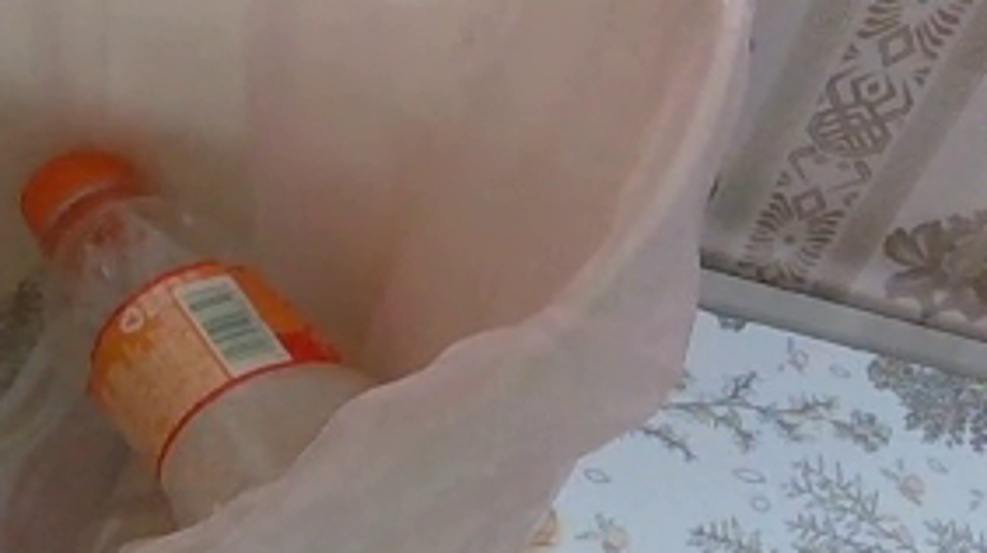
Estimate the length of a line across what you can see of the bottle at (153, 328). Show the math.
Actual span ≈ 4.7 cm
Edge pixels: (91, 391), (222, 260)
Apparent span = √((222 - 91)² + (391 - 260)²) = 185 px
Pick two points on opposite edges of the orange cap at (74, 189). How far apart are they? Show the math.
Actual span ≈ 3.4 cm
Edge pixels: (24, 220), (124, 161)
Apparent span = √((124 - 24)² + (220 - 161)²) = 116 px
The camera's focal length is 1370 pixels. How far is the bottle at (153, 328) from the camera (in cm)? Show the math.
Distance from the camera = focal length · actual span / apparent span = 1370 · 4.7 / 185 = 34.8 cm
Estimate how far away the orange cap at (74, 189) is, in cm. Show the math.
Distance from the camera = focal length · actual span / apparent span = 1370 · 3.4 / 116 = 40.2 cm
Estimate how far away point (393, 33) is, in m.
0.32
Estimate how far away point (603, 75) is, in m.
0.26
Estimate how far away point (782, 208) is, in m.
0.55
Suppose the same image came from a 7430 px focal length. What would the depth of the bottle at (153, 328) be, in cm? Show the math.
Distance from the camera = focal length · actual span / apparent span = 7430 · 4.7 / 185 = 188.8 cm
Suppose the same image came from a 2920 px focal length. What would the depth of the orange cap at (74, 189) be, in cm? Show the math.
Distance from the camera = focal length · actual span / apparent span = 2920 · 3.4 / 116 = 85.6 cm
